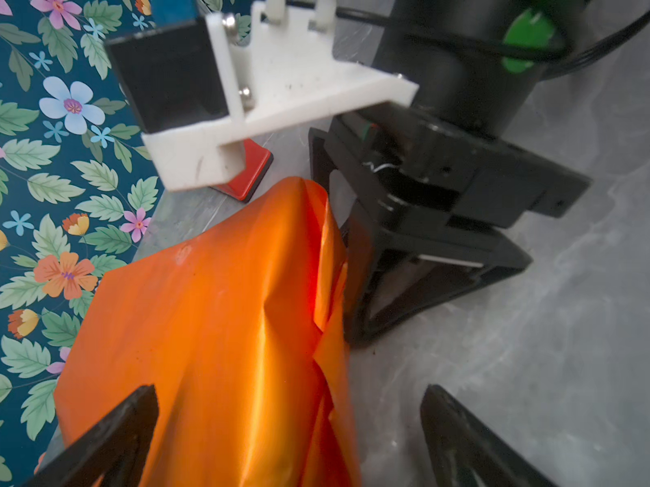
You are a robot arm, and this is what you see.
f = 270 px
Seen from the camera, the spot at (61,335) lies at a depth of 389mm.
In this image, the depth of the spot at (560,399) is roughly 113mm.
Relative to the camera, the spot at (437,98) sits at a depth of 94mm.
The paper seen at (212,316) appears at a camera distance of 118mm.
In this image, the depth of the spot at (248,259) is roughly 120mm.
The spot at (28,257) is farther from the camera than the spot at (384,464) by 234mm.
Measured from the camera, the spot at (174,338) is 131mm away.
